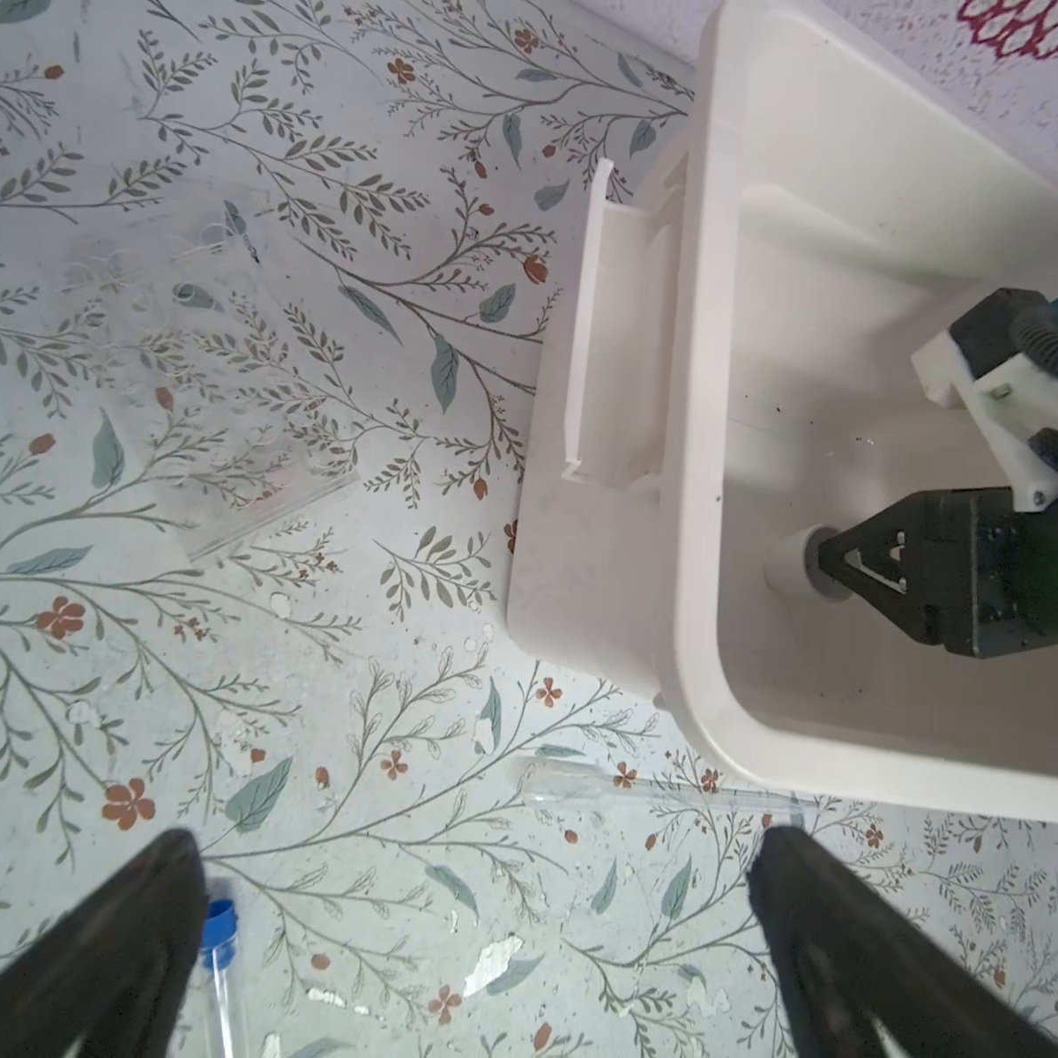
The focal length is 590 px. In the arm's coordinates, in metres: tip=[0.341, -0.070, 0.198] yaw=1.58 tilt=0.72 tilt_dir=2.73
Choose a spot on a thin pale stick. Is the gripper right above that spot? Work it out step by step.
Thin pale stick: pixel (654, 794)
Where the gripper would land: (338, 719)
Offset right in the image ≈ 0.173 m
Offset up in the image ≈ -0.046 m
Image right, in the arm's axes = (cos(yaw), sin(yaw)) = (cos(1.58), sin(1.58)) = (-0.009, 1.000)
Image up, in the arm's axes = (-sin(yaw), cos(yaw)) = (-1.000, -0.009)
Move = offset right * image right + offset up * image up = 0.173 * (-0.009, 1.000) + (-0.046) * (-1.000, -0.009) = (0.044, 0.173) m
Goal = tip + move = (0.341, -0.070) + (0.044, 0.173) = (0.385, 0.103) m
Distance to move = sqrt(0.044^2 + 0.173^2) = 0.179 m
Lined up (within 0.02 m)? 0.179 >= 0.02, so no
